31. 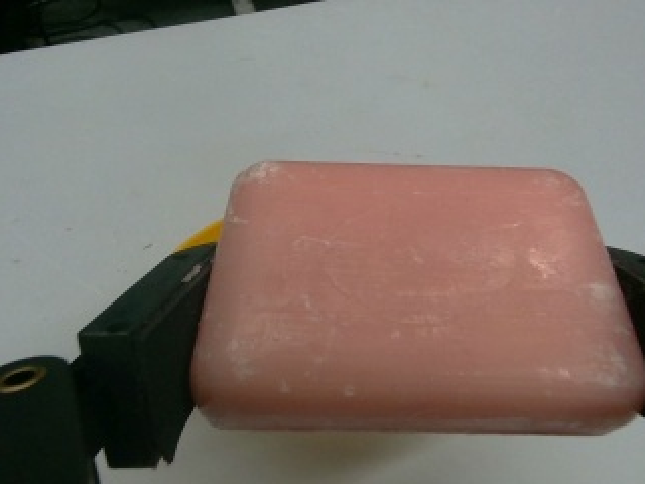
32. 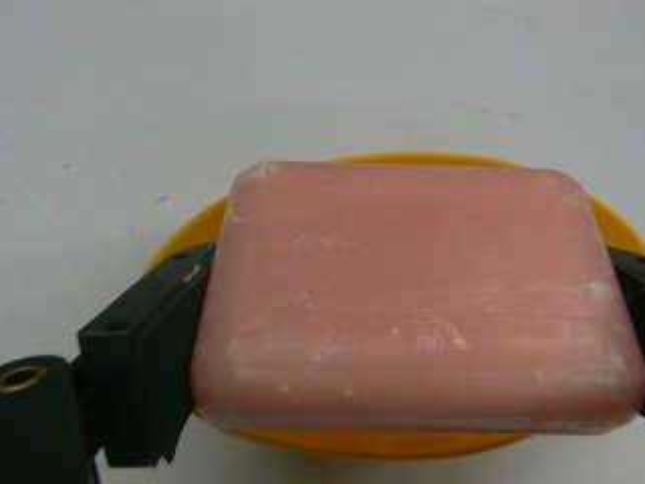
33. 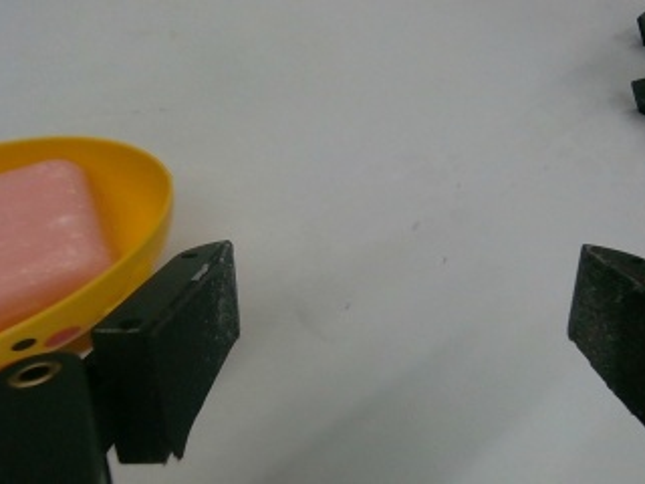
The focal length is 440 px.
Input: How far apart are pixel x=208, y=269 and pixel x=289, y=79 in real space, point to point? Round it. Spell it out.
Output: twenty-one centimetres
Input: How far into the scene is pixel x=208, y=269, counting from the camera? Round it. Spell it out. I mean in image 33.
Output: nine centimetres
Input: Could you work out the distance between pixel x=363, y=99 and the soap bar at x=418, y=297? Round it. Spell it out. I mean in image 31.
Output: twenty-four centimetres
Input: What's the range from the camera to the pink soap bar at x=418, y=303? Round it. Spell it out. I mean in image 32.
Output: seven centimetres
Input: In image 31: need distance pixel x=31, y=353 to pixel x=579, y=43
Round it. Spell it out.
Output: forty-one centimetres
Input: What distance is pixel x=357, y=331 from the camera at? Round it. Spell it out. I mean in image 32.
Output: seven centimetres
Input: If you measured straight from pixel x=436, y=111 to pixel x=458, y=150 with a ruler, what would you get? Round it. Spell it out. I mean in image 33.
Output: three centimetres
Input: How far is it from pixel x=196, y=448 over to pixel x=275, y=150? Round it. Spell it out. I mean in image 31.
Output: seventeen centimetres
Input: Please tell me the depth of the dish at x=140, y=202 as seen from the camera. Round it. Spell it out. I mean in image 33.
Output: seventeen centimetres
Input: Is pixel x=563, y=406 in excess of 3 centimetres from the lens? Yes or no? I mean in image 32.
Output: yes
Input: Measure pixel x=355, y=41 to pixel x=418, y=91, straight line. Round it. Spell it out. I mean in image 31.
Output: seven centimetres
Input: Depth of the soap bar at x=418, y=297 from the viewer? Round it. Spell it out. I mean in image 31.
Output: seven centimetres
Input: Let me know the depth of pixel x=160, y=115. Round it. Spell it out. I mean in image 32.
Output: twenty centimetres
